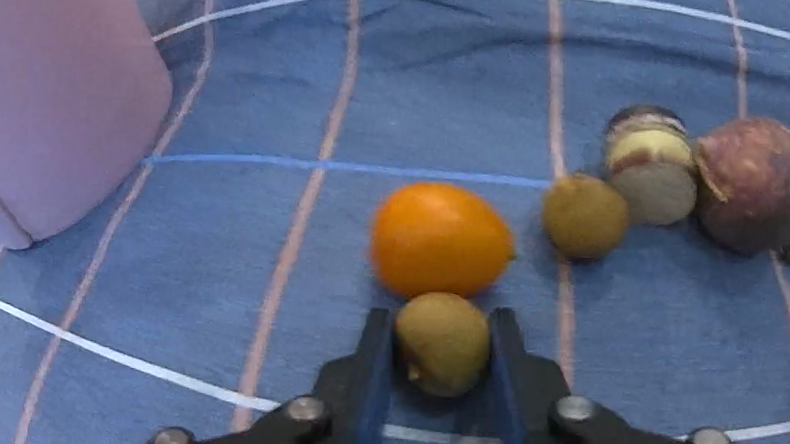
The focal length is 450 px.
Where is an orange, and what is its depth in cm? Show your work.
Position in the image: (434, 235)
Edge pixels: (370, 241), (511, 237)
Size in the image = sqrt((511 - 370)**2 + (241 - 237)**2) = 141 px
Actual size ~ 3.9 cm
Distance from the camera = focal length * actual size / size in the image = 450 * 3.9 / 141 = 12.4 cm
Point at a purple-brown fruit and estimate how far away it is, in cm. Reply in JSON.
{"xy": [757, 182], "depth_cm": 11.5}
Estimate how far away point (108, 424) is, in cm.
10.4
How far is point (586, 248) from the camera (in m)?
0.135
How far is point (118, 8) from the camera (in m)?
0.154
